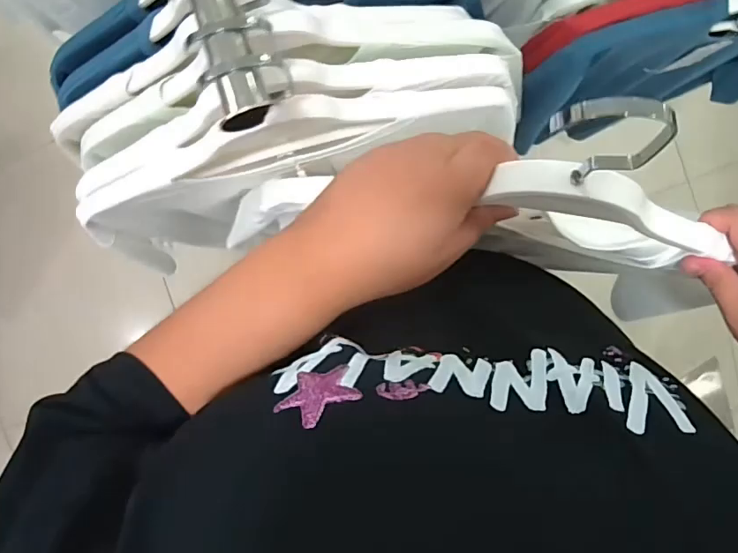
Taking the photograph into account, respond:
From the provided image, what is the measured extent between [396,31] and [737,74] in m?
0.68

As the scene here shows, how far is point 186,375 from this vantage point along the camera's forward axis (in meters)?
0.32

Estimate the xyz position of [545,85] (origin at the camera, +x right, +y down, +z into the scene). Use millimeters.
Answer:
(199, -216, 566)

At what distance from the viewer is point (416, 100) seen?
0.45m

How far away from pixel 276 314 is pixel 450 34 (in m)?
0.30

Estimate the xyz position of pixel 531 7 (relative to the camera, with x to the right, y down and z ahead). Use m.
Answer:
(0.182, -0.305, 0.545)

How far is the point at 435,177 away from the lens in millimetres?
302

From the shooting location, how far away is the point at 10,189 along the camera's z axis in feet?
5.17

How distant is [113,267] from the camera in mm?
1557

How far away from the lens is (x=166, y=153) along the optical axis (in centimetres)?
42.6

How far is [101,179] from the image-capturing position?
0.47 m

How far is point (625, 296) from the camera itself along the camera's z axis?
0.60m

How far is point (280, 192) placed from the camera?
0.43m

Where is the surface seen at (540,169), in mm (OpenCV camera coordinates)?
(89, -56, 271)
